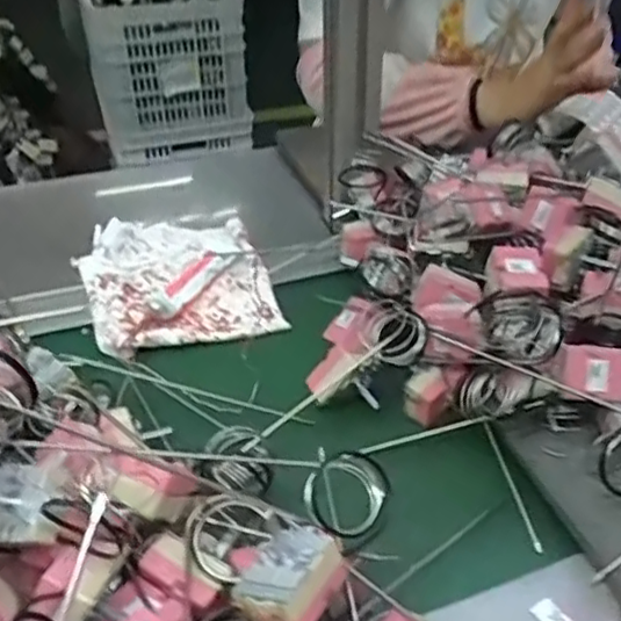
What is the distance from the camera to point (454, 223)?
547mm

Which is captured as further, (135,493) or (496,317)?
(496,317)

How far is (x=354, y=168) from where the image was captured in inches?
24.39

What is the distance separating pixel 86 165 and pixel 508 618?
1.750 m

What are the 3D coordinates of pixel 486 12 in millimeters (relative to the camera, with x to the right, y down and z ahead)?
(214, -361, 890)

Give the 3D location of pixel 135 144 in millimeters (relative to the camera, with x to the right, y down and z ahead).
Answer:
(-398, -378, 1724)

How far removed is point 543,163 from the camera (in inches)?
24.00

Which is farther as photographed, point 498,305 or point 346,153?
point 346,153

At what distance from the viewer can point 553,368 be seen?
18.65 inches

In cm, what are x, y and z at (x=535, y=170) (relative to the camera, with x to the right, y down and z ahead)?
(18.5, -11.5, 59.5)

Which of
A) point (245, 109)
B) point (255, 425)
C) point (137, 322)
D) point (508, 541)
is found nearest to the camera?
point (508, 541)

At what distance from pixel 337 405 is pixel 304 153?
12.26 inches

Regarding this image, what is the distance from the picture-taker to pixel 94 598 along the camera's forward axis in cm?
32.0

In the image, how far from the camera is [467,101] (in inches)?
29.31

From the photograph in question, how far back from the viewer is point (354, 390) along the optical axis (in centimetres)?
52.4

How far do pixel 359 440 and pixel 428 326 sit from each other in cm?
10.0

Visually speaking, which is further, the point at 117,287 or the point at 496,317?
the point at 117,287

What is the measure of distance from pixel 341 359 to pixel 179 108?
130.5 centimetres

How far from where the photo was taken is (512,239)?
558mm

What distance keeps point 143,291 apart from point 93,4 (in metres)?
1.199

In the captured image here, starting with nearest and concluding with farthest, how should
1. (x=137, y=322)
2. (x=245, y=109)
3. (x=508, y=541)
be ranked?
(x=508, y=541), (x=137, y=322), (x=245, y=109)

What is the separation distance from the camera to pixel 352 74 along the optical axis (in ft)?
2.012

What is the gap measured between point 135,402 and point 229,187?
1355mm
